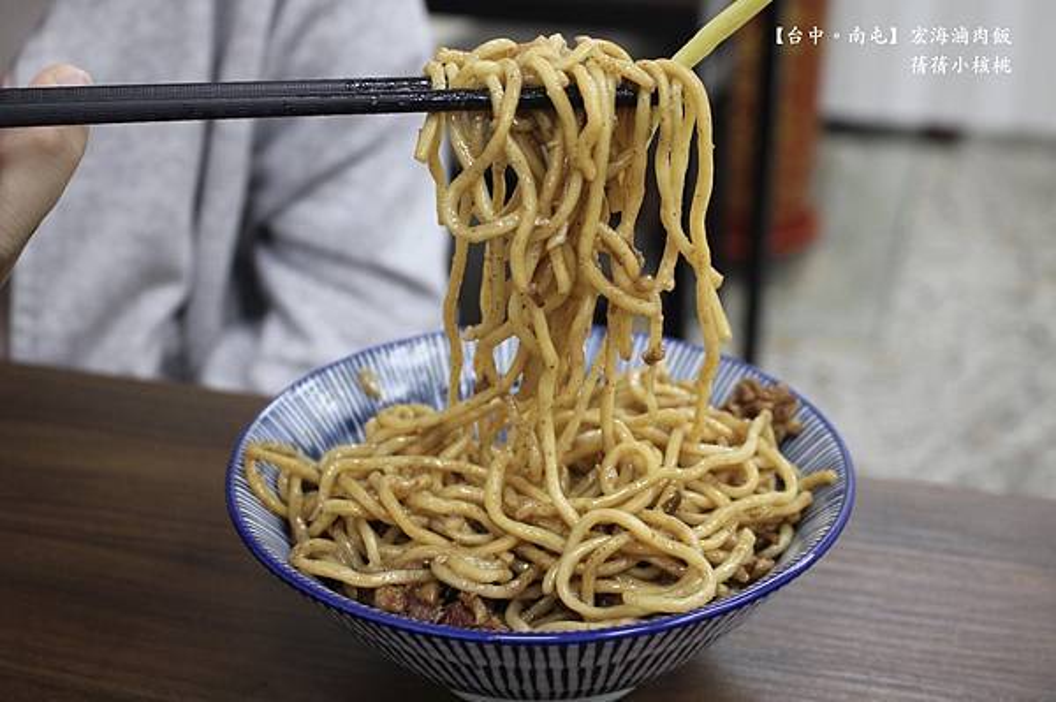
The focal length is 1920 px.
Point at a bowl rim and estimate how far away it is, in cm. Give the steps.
Pixel: (530, 637)
Edges: (234, 526), (821, 553)
Size in pixels = sqrt((821 - 234)^2 + (553 - 526)^2) = 588 px
Actual size: about 17.0 cm
Distance from the camera = focal length * actual size / size in pixels = 1920 * 17.0 / 588 = 55.5 cm
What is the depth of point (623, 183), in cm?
60.9
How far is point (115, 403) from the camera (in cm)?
76.9
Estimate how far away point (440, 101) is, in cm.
58.3
